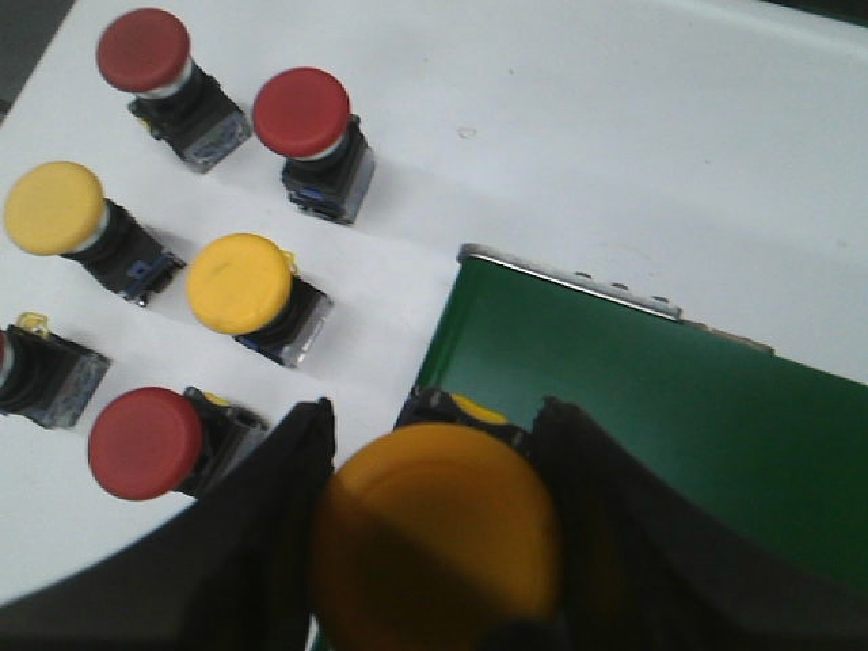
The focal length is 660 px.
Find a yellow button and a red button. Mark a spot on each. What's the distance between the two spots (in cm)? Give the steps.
Yellow button: pixel (56, 204), depth ≈ 25.2 cm
Red button: pixel (145, 437), depth ≈ 22.8 cm
Difference in the image plane ≈ 9.4 cm
Depth difference = 25.2 - 22.8 = 2.4 cm
Straight-line distance = √(difference in the image plane² + depth difference²) = √(9.4² + 2.4²) = 9.7 cm
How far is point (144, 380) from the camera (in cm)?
31.1
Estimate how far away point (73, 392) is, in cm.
29.6
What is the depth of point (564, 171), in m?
0.325
